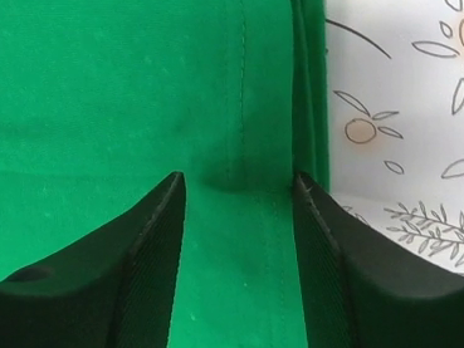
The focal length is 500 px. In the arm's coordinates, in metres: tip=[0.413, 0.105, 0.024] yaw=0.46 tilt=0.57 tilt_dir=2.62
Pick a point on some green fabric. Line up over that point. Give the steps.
Green fabric: pixel (88, 32)
Going straight down, the gripper lands at: (248, 168)
Offset right in the image ≈ -0.055 m
Offset up in the image ≈ 0.040 m
Image right, in the arm's axes = (cos(yaw), sin(yaw)) = (cos(0.46), sin(0.46)) = (0.896, 0.444)
Image up, in the arm's axes = (-sin(yaw), cos(yaw)) = (-0.444, 0.896)
Move = offset right × image right + offset up × image up = -0.055 × (0.896, 0.444) + 0.040 × (-0.444, 0.896) = (-0.067, 0.011) m
Target = tip + move = (0.413, 0.105) + (-0.067, 0.011) = (0.346, 0.116) m
Distance to move = √((-0.067)² + 0.011²) = 0.068 m
Lined up before moving (within 0.02 m)? 0.068 ≥ 0.02, so no
